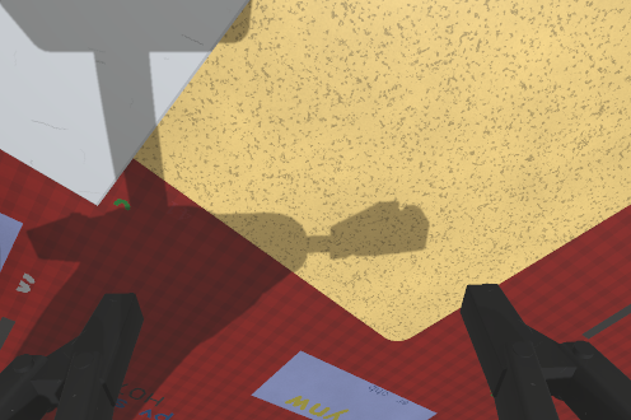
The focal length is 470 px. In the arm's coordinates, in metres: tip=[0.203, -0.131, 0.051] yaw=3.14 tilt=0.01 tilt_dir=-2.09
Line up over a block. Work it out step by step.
Block: pixel (98, 43)
Going straight down, the gripper lands at: (297, 187)
Gap right in the picture ≈ -0.055 m
Gap up in the picture ≈ 0.067 m
Picture right, in the arm's axes = (cos(yaw), sin(yaw)) = (cos(3.14), sin(3.14)) = (-1.000, 0.002)
Picture up, in the arm's axes = (-sin(yaw), cos(yaw)) = (-0.002, -1.000)
Move = gap right × picture right + gap up × picture up = -0.055 × (-1.000, 0.002) + 0.067 × (-0.002, -1.000) = (0.055, -0.067) m
Target = tip + move = (0.203, -0.131) + (0.055, -0.067) = (0.258, -0.198) m
Distance to move = √(0.055² + (-0.067)²) = 0.087 m
Already lined up (within 0.02 m)? 0.087 ≥ 0.02, so no
